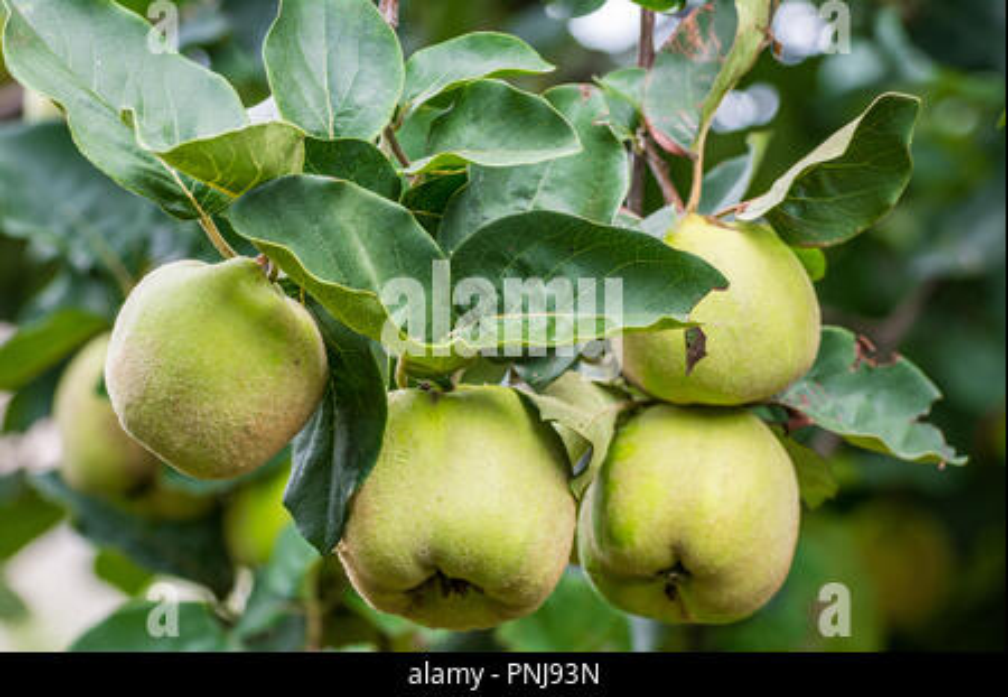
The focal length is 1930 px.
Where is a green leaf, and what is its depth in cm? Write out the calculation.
Pixel: (337, 438)
Opposite edges: (316, 547), (357, 335)
Size in the image = sqrt((357 - 316)^2 + (547 - 335)^2) = 216 px
Actual size: about 7.2 cm
Depth = focal length * actual size / size in the image = 1930 * 7.2 / 216 = 64.3 cm
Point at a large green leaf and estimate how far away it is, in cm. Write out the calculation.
Pixel: (574, 281)
Opposite edges: (455, 279), (724, 281)
Size in the image = sqrt((724 - 455)^2 + (281 - 279)^2) = 269 px
Actual size: about 8.4 cm
Depth = focal length * actual size / size in the image = 1930 * 8.4 / 269 = 60.3 cm
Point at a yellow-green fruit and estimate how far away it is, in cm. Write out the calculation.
Pixel: (462, 512)
Opposite edges: (420, 621), (507, 388)
Size in the image = sqrt((507 - 420)^2 + (621 - 388)^2) = 249 px
Actual size: about 8.2 cm
Depth = focal length * actual size / size in the image = 1930 * 8.2 / 249 = 63.6 cm
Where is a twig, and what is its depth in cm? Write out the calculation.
Pixel: (641, 155)
Opposite edges: (637, 214), (648, 10)
Size in the image = sqrt((648 - 637)^2 + (214 - 10)^2) = 204 px
Actual size: about 7.8 cm
Depth = focal length * actual size / size in the image = 1930 * 7.8 / 204 = 73.8 cm
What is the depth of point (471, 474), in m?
0.63
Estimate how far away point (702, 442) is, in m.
0.66
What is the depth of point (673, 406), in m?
0.68
